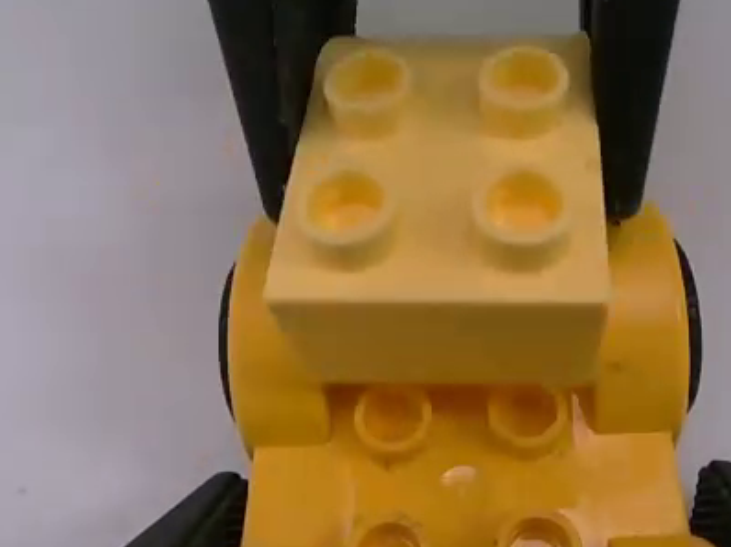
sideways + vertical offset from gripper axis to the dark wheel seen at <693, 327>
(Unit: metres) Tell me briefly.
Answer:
You'd move 0.028 metres to the right and 0.024 metres up.
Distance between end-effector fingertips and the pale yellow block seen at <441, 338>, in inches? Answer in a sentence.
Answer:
The pale yellow block seen at <441, 338> is located 1.4 inches from the end effector's fingertips.
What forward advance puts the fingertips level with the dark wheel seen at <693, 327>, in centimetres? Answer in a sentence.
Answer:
Along the gripper's pointing direction, the dark wheel seen at <693, 327> lies ahead of the fingertips by 0.8 centimetres.
